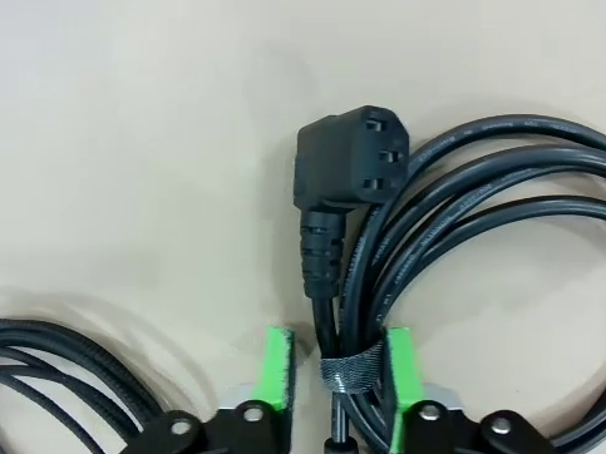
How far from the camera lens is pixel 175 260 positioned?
0.498 feet

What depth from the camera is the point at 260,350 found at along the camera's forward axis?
15.8cm

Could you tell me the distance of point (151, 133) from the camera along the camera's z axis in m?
0.142

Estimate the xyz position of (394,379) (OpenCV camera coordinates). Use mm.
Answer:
(25, 41, 115)

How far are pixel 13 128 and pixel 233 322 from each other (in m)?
0.112

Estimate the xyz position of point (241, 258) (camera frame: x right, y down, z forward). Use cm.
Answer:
(-2.1, 1.1, 15.0)

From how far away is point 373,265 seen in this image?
0.138 metres

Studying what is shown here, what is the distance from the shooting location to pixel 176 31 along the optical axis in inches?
5.25

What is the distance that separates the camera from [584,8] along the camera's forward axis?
12.2 cm

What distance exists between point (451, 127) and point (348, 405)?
9.8 cm

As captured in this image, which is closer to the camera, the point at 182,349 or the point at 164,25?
the point at 164,25

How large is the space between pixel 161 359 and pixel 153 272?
3.5 centimetres

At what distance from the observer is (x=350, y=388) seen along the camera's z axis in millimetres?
137

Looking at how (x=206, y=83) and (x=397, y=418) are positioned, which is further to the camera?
(x=206, y=83)

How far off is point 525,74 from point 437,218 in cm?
5.7

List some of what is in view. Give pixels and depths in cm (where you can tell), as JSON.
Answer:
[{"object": "power cable", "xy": [520, 187]}, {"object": "counter", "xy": [107, 87], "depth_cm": 13.9}, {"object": "grey strap", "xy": [351, 374], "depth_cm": 13.6}]

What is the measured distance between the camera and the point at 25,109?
14.2 cm

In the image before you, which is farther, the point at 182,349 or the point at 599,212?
the point at 182,349
